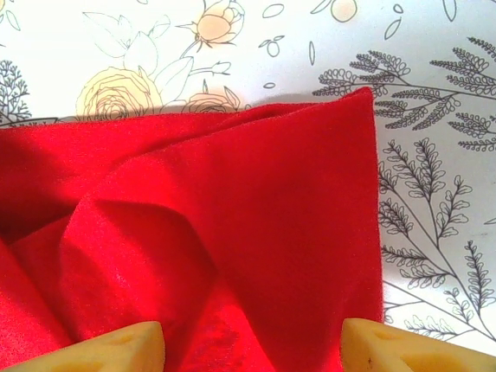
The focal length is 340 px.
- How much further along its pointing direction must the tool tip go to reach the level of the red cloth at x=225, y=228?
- 3.4 cm.
